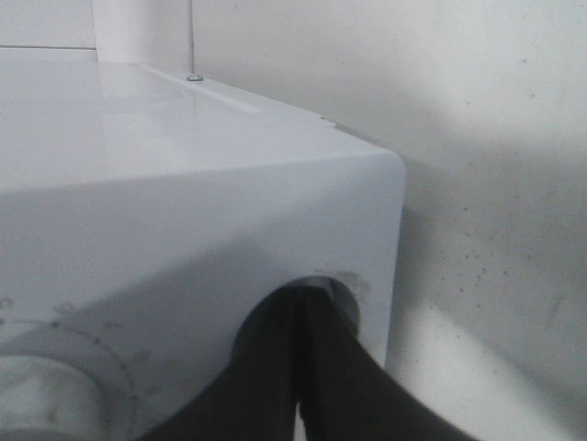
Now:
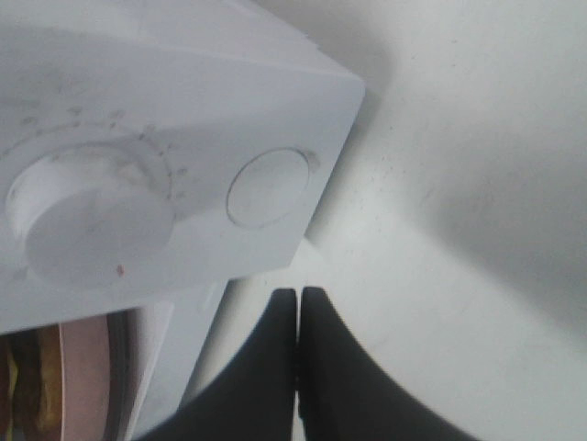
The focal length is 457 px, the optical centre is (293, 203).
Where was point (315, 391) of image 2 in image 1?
on the gripper
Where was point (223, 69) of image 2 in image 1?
[154, 198]
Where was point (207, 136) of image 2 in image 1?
[165, 296]
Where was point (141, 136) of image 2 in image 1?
[52, 325]
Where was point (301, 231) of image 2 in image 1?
hidden
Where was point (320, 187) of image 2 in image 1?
[383, 317]
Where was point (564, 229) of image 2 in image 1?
out of view
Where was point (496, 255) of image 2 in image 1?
out of view
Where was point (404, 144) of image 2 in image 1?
[492, 230]
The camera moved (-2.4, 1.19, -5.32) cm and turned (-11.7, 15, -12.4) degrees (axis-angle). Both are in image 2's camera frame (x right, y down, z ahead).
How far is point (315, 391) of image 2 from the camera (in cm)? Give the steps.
In image 1: it moves with the camera, so can't triangulate
Depth ≈ 8.0 cm
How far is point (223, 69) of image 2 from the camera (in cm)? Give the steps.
In image 1: (154, 198)
Lens distortion: small
Without the rotation = (154, 198) rotated by (11.7, -15, 12.4) degrees = (18, 47)
Shift in x = 18 - 223 = -205 px
Pixels from centre = 18 - 293 = -275 px
Depth = (focal length * move right - pixels from centre * move ahead) / shift = (457 * (-2.4) - (-275) * (-5.32)) / (-205) = (-1096.8 - 1463) / (-205) = -2559.8 / (-205) = 12.5 cm
